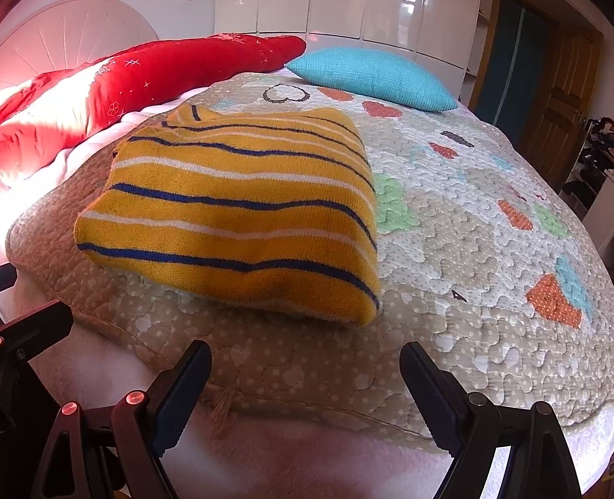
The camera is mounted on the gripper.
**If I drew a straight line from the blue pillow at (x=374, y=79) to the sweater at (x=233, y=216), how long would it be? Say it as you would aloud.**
Fifty-nine centimetres

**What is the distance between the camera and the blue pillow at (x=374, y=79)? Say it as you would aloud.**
Fifty-three centimetres

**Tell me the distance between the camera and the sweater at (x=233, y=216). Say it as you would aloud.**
Fourteen centimetres

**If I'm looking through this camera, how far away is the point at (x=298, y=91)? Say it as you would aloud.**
Fifty-two centimetres

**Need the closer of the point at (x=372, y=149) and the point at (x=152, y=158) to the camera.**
The point at (x=152, y=158)

